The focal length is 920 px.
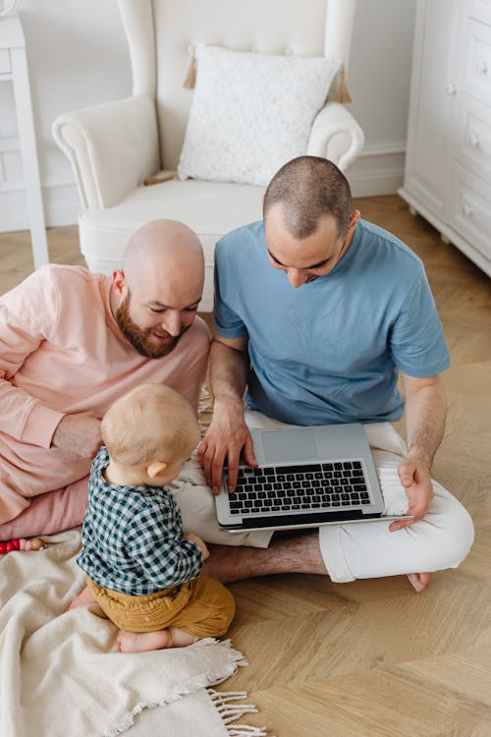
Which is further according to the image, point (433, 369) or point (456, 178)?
point (456, 178)

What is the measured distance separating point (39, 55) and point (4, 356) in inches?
69.9

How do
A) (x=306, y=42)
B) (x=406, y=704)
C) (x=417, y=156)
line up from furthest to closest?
(x=417, y=156) → (x=306, y=42) → (x=406, y=704)

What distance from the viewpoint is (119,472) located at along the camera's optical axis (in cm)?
166

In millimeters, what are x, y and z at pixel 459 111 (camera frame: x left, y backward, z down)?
(-718, -3107, -863)

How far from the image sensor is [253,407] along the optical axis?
214 cm

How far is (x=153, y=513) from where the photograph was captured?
1.64m

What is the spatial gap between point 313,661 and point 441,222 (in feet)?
6.51

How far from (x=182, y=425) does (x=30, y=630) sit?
541 millimetres

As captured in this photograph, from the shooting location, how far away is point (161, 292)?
1837 mm

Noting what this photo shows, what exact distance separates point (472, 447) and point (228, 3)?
5.22 ft

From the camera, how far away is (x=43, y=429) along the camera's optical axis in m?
1.90

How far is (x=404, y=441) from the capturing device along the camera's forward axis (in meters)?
2.22

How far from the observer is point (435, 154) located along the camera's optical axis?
3322mm

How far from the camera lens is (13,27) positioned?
9.75 ft

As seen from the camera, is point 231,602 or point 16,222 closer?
point 231,602

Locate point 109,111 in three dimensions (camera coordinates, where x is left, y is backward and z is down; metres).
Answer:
(0.41, -2.78, -0.77)

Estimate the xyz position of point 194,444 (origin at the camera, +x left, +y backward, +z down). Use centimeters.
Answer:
(9, -164, 14)

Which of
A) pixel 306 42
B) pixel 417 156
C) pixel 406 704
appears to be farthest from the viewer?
pixel 417 156

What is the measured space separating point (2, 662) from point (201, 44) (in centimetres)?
204

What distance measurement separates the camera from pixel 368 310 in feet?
5.97

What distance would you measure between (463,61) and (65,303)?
1812mm

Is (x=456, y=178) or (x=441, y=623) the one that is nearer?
(x=441, y=623)
